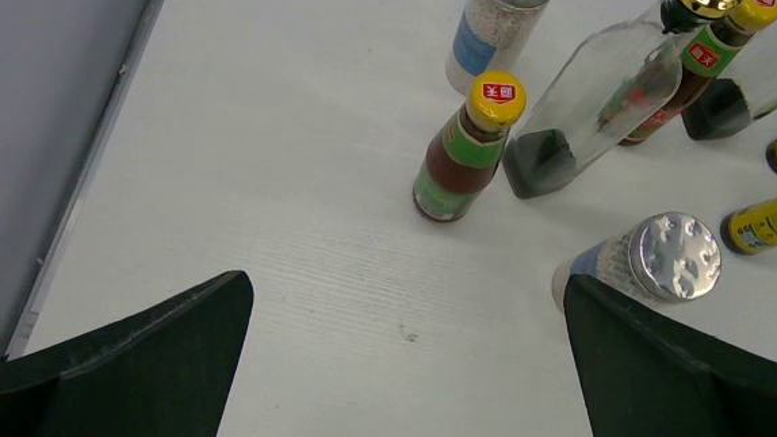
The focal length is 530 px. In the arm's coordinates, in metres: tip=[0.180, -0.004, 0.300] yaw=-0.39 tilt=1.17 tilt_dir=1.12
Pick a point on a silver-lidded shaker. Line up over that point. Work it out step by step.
Silver-lidded shaker: pixel (666, 261)
Going straight down, the gripper lands at: (366, 341)
Gap right in the picture ≈ 0.175 m
Gap up in the picture ≈ 0.043 m
Picture right, in the arm's axes = (cos(yaw), sin(yaw)) = (cos(-0.39), sin(-0.39)) = (0.925, -0.380)
Picture up, in the arm's axes = (-sin(yaw), cos(yaw)) = (0.380, 0.925)
Move = gap right × picture right + gap up × picture up = 0.175 × (0.925, -0.380) + 0.043 × (0.380, 0.925) = (0.178, -0.027) m
Target = tip + move = (0.180, -0.004) + (0.178, -0.027) = (0.358, -0.031) m
Distance to move = √(0.178² + (-0.027)²) = 0.180 m
Lined up to begin with (within 0.02 m)? 0.180 ≥ 0.02, so no
